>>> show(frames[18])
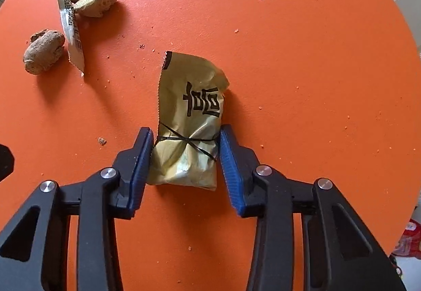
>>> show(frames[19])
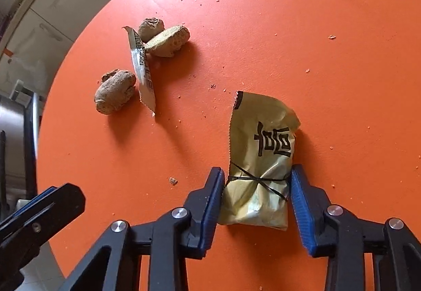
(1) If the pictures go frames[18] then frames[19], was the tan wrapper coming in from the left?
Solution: yes
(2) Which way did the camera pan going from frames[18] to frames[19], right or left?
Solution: left
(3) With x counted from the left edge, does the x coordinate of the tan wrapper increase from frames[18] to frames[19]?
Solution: yes
